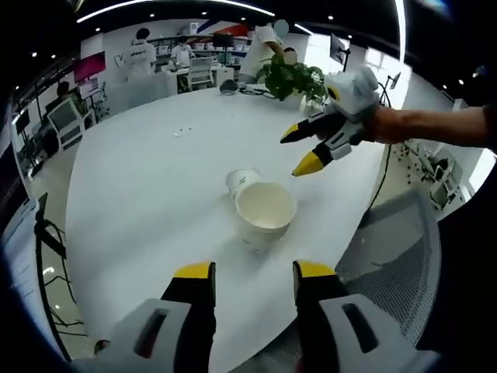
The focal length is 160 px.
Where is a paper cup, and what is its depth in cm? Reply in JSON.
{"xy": [266, 206], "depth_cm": 21.3}
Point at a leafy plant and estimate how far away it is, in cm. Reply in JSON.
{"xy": [287, 79], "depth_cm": 64.1}
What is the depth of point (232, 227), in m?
0.295
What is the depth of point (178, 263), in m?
0.231
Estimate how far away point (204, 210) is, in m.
0.314
